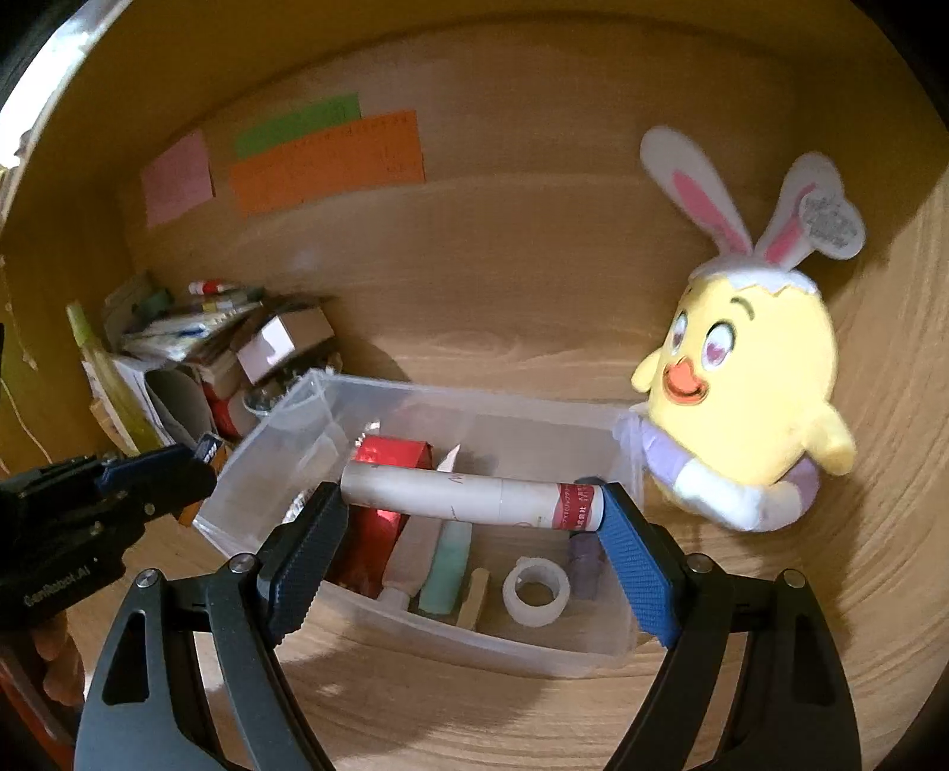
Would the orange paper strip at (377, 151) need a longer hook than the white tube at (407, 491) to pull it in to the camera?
Yes
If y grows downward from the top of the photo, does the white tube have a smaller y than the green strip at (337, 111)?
No
